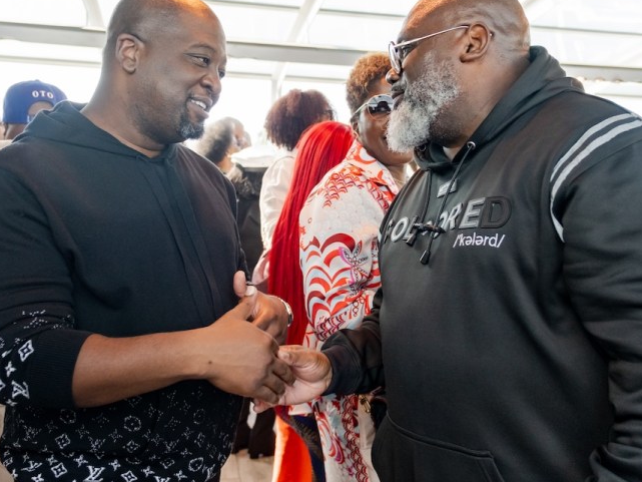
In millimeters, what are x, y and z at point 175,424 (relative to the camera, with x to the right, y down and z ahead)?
(-327, 413, 1458)

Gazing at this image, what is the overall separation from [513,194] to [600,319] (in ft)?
0.92

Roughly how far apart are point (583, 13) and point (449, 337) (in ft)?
19.5

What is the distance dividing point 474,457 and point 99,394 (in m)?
0.75

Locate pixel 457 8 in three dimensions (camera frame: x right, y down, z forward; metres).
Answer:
(0.32, -0.55, 1.48)

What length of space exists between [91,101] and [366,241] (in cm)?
91

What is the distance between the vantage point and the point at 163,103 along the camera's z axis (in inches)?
61.7

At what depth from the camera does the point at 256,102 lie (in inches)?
286

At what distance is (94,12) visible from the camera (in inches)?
230

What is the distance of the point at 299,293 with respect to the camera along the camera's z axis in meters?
2.45

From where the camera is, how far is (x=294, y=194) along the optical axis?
8.17ft

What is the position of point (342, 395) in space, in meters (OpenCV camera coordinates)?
(0.06, 0.44, 1.84)

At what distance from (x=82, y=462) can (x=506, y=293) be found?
0.94 meters

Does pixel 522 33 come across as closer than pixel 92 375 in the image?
No

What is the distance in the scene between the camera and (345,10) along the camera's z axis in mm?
6185

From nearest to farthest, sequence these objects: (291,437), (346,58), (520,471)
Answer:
(520,471)
(291,437)
(346,58)

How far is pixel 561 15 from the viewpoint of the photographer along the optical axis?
6227mm

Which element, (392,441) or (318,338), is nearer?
(392,441)

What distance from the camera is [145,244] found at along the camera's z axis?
147 centimetres

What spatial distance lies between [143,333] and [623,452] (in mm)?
977

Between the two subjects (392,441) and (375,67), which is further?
(375,67)

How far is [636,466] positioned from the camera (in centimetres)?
101

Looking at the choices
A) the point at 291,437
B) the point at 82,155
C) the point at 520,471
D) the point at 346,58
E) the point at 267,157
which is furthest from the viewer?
the point at 346,58
